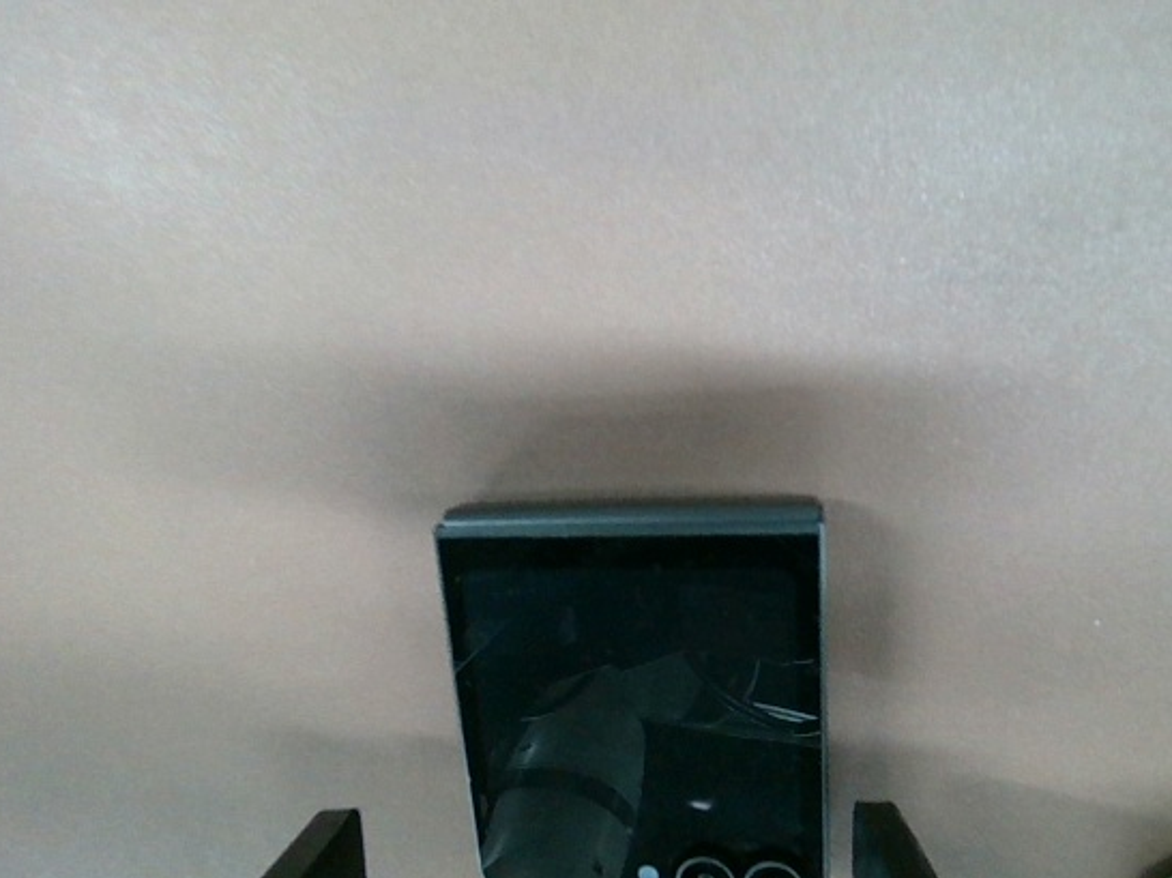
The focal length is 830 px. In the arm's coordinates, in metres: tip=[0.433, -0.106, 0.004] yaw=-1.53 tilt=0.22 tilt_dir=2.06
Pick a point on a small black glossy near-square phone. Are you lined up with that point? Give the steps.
Small black glossy near-square phone: pixel (634, 720)
Going straight down, the gripper lands at: (609, 820)
Gap right in the picture ~ 0.006 m
Gap up in the picture ~ 0.023 m
Picture right, in the arm's axes = (cos(yaw), sin(yaw)) = (cos(-1.53), sin(-1.53)) = (0.041, -0.999)
Picture up, in the arm's axes = (-sin(yaw), cos(yaw)) = (0.999, 0.041)
Move = gap right * picture right + gap up * picture up = 0.006 * (0.041, -0.999) + 0.023 * (0.999, 0.041) = (0.023, -0.005) m
New position = tip + move = (0.433, -0.106) + (0.023, -0.005) = (0.456, -0.111) m
Length of the move = sqrt(0.023**2 + (-0.005)**2) = 0.024 m
Lined up (within 0.02 m)? 0.024 >= 0.02, so no
